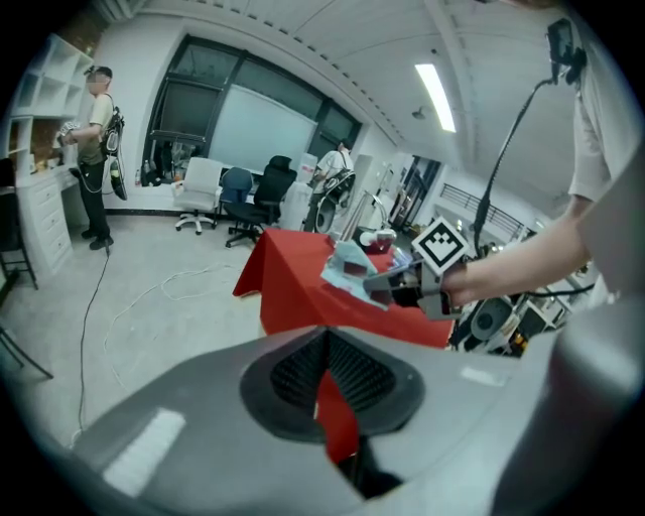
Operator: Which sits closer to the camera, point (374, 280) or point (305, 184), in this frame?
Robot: point (374, 280)
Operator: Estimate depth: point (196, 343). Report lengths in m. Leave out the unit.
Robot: 0.65
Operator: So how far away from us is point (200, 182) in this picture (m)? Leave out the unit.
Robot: 1.52
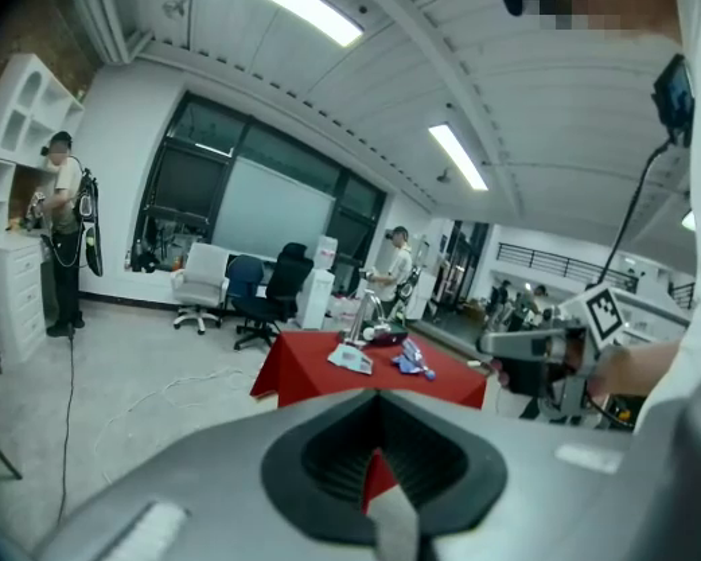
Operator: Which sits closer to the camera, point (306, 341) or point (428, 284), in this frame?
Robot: point (306, 341)
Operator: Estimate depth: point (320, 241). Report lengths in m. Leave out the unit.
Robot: 2.76
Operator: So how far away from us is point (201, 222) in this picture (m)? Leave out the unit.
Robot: 2.24
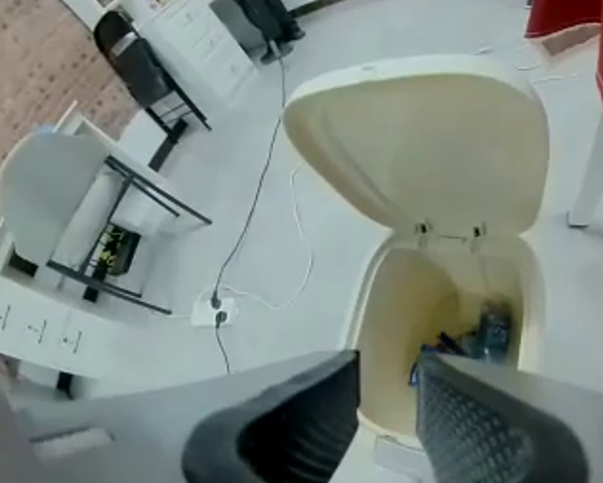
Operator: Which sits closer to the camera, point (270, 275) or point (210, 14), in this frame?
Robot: point (270, 275)
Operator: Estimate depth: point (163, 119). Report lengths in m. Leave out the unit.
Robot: 2.08
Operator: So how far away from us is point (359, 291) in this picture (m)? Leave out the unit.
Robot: 0.35
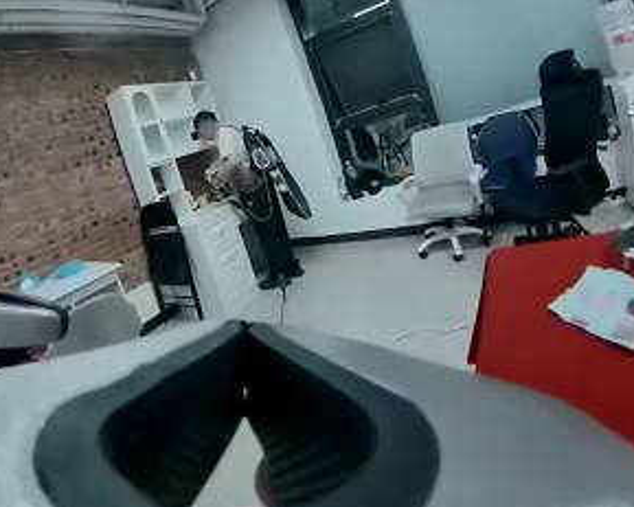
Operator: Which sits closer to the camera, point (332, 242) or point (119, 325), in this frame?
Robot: point (119, 325)
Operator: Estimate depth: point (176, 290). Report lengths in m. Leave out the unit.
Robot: 2.50
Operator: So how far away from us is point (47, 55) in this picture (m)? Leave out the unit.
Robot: 1.61
